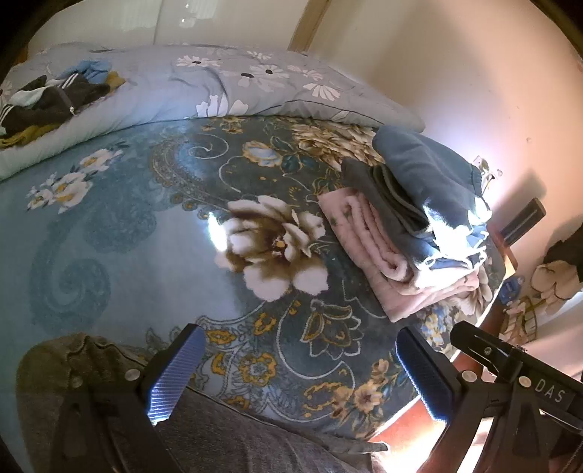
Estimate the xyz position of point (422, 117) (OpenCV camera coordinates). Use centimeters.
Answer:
(111.3, -106.2, 158.7)

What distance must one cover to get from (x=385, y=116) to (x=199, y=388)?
32.52 inches

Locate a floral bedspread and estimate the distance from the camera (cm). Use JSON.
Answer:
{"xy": [118, 234], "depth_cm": 23.7}

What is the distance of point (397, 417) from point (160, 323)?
30.7cm

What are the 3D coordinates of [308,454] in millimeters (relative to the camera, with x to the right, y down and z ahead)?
(14, 196, 140)

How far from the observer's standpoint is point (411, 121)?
0.71m

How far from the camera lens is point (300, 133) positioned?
49.0 centimetres

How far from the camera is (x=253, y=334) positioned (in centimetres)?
22.0

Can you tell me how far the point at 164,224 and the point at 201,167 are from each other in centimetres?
12.4

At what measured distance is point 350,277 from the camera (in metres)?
0.29

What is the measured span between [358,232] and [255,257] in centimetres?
13.2

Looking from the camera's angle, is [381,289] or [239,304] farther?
[381,289]

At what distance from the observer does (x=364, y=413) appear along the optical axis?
20.0 centimetres

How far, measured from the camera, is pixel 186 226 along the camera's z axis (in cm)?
27.2

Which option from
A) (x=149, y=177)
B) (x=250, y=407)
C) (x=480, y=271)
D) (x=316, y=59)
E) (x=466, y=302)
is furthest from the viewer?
(x=316, y=59)

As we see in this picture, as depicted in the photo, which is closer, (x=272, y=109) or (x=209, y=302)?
(x=209, y=302)

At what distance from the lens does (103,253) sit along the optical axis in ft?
0.71

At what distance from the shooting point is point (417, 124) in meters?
0.72

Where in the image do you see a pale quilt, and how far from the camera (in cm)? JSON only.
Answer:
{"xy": [227, 87], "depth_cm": 45.1}
